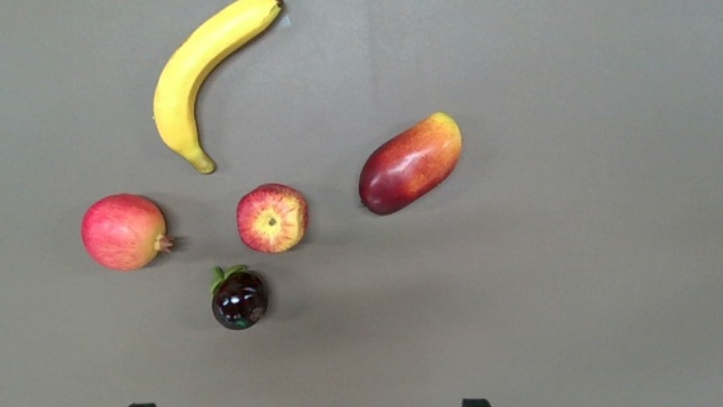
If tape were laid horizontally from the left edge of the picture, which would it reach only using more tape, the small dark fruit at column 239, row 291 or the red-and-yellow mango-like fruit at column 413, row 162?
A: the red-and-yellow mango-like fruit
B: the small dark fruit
A
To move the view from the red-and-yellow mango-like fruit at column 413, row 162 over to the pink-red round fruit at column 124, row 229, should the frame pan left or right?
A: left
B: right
A
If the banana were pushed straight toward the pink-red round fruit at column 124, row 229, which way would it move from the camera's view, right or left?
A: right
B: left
B
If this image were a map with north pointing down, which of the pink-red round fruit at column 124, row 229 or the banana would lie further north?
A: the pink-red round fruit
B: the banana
A
